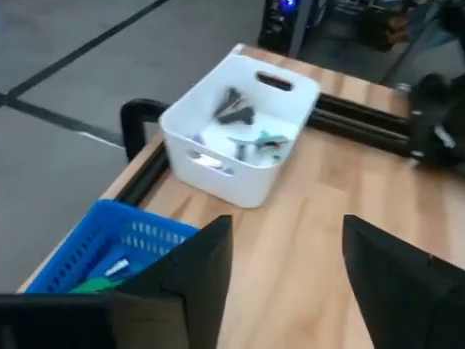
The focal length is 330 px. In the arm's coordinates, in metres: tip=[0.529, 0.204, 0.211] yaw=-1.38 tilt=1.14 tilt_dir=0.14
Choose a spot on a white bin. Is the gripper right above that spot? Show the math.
White bin: pixel (239, 180)
Where the gripper would land: below the image
Gap right in the image ≈ -0.014 m
Gap up in the image ≈ 0.177 m
Image right, in the arm's axes = (cos(yaw), sin(yaw)) = (cos(-1.38), sin(-1.38)) = (0.190, -0.982)
Image up, in the arm's axes = (-sin(yaw), cos(yaw)) = (0.982, 0.190)
Move = gap right · image right + gap up · image up = -0.014 · (0.190, -0.982) + 0.177 · (0.982, 0.190) = (0.171, 0.047) m
Goal = tip + move = (0.529, 0.204) + (0.171, 0.047) = (0.700, 0.251) m
Length of the move = √(0.171² + 0.047²) = 0.177 m
Lined up (within 0.02 m)? 0.177 ≥ 0.02, so no
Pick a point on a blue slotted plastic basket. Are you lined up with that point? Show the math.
Blue slotted plastic basket: pixel (121, 232)
Where the gripper would land: below the image
Gap right in the image ≈ -0.125 m
Gap up in the image ≈ 0.118 m
Image right, in the arm's axes = (cos(yaw), sin(yaw)) = (cos(-1.38), sin(-1.38)) = (0.190, -0.982)
Image up, in the arm's axes = (-sin(yaw), cos(yaw)) = (0.982, 0.190)
Move = gap right · image right + gap up · image up = -0.125 · (0.190, -0.982) + 0.118 · (0.982, 0.190) = (0.092, 0.145) m
Goal = tip + move = (0.529, 0.204) + (0.092, 0.145) = (0.621, 0.349) m
Length of the move = √(0.092² + 0.145²) = 0.172 m
Lined up (within 0.02 m)? 0.172 ≥ 0.02, so no
